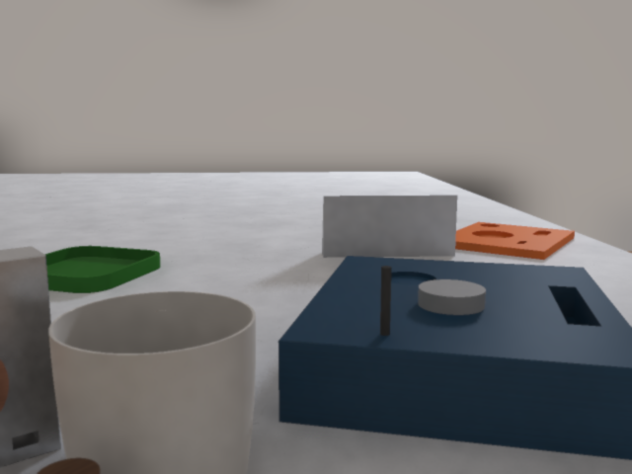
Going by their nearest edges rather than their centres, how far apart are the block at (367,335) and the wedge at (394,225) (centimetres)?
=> 18.1
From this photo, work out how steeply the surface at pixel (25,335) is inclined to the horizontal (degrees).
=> 90
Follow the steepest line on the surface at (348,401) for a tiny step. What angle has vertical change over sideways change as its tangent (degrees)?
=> 90
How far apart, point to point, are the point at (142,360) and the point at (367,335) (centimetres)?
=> 12.4
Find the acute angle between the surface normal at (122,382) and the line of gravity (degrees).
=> 89
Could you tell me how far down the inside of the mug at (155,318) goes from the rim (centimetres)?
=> 6.0
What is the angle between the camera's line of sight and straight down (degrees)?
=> 79
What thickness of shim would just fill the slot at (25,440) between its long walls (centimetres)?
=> 0.6
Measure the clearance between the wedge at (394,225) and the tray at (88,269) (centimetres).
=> 16.6
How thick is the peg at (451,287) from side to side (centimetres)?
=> 3.7
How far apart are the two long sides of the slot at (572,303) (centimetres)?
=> 1.7
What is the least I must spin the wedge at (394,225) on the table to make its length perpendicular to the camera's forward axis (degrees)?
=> 3
